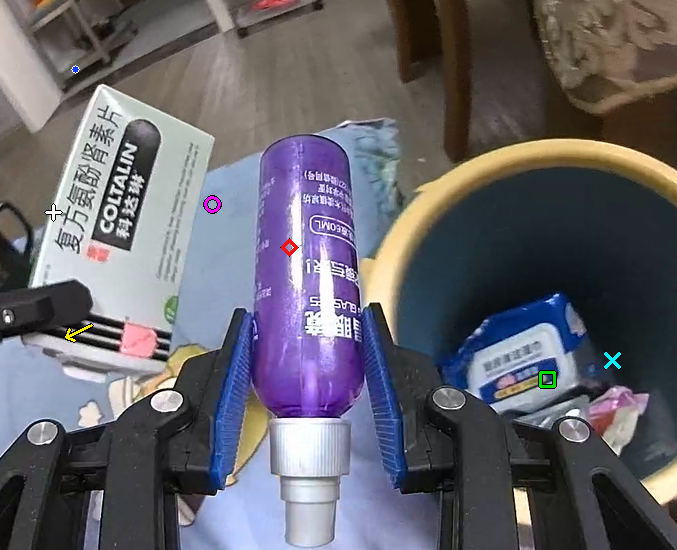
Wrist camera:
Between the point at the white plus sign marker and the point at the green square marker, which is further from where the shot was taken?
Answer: It's the point at the green square marker.
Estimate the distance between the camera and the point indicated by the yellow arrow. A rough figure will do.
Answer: Its depth is about 6 inches.
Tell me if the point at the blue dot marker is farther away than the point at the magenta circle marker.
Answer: Yes
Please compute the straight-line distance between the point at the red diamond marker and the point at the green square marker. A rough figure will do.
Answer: About 12 inches.
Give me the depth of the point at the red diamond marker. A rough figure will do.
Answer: Roughly 5 inches.
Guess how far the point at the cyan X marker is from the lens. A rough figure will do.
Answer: 15 inches or so.
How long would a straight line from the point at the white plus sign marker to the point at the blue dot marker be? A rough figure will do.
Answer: The distance is about 95 inches.
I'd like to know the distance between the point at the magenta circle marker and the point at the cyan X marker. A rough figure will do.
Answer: Best guess: 18 inches.
